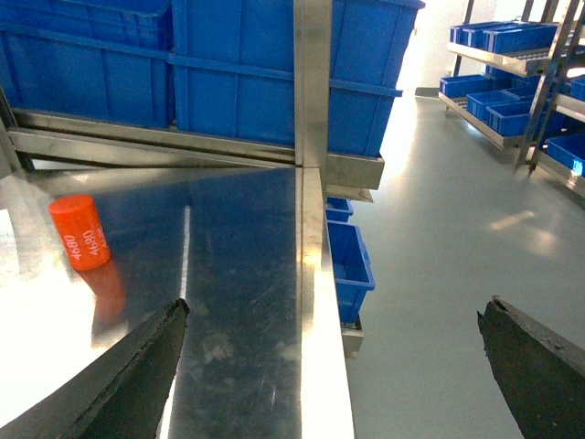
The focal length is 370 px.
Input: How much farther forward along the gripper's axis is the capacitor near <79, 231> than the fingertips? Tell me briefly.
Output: Something like 28.6 cm.
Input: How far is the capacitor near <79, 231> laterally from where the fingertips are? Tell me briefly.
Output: Around 26.9 cm left.
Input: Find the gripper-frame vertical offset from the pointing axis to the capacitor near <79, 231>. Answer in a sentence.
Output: Shift 14.8 cm down.
